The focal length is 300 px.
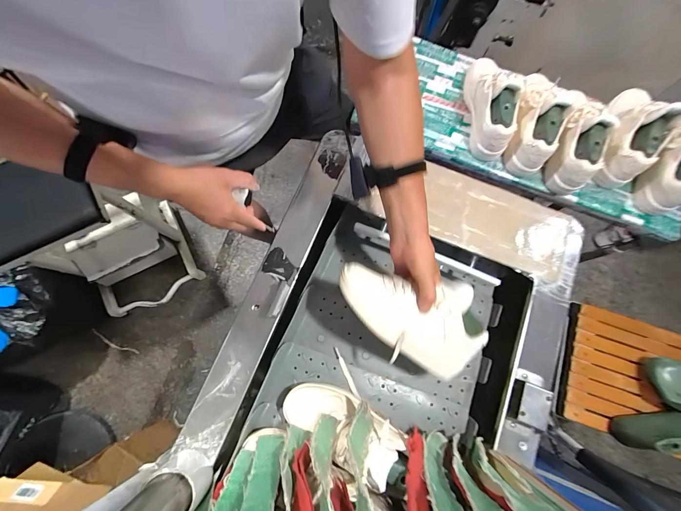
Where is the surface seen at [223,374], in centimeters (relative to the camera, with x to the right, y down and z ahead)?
(-21.3, 21.8, 55.0)

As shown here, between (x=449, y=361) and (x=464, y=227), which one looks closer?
(x=449, y=361)

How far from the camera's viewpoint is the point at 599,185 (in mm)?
748

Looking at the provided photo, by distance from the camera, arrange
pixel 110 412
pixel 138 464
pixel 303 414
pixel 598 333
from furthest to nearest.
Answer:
pixel 110 412
pixel 138 464
pixel 598 333
pixel 303 414

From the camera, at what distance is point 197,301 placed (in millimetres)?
1332

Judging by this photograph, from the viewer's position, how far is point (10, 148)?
34.0cm

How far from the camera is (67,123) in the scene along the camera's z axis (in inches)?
14.56

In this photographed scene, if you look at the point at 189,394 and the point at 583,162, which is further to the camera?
the point at 189,394

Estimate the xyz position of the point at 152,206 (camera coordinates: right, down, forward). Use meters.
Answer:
(-0.819, -0.216, 1.311)

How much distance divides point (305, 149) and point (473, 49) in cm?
81.4

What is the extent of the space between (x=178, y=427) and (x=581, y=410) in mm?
1357

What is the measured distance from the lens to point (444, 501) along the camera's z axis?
15.80 inches

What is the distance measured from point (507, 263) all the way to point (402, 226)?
27.3cm

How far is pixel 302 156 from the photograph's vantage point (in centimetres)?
152.4

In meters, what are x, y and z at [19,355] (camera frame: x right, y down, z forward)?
(-1.056, 0.328, 0.991)

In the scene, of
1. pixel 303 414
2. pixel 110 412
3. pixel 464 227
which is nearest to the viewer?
pixel 303 414

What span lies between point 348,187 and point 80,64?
43.8 centimetres

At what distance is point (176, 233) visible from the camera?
1314 mm

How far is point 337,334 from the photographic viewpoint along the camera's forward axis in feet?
2.10

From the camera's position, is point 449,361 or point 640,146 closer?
point 449,361

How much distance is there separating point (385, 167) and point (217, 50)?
25.9 centimetres

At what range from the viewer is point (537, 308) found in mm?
592

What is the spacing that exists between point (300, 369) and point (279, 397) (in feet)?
0.20
